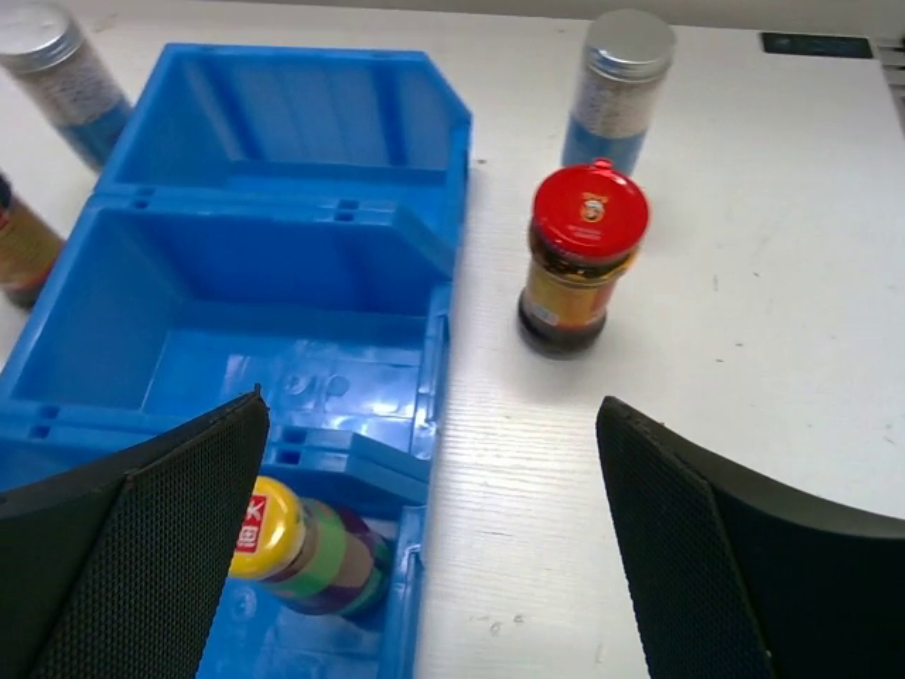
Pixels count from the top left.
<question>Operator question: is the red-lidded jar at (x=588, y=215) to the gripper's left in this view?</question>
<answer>no</answer>
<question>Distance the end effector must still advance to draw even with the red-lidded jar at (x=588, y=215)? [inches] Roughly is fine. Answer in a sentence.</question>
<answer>The forward distance from the fingertips along the gripper's axis to the red-lidded jar at (x=588, y=215) is 7 inches.</answer>
